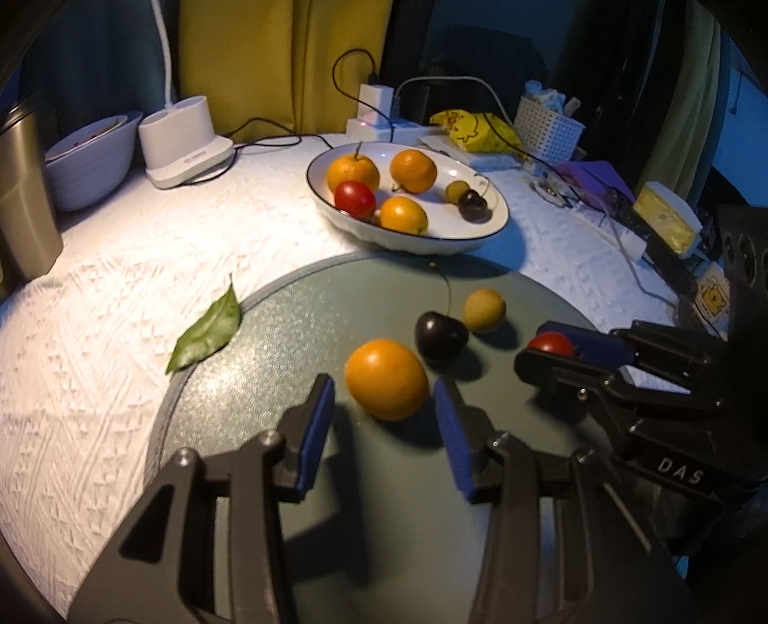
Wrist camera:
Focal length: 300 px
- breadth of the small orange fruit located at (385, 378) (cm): 3.5
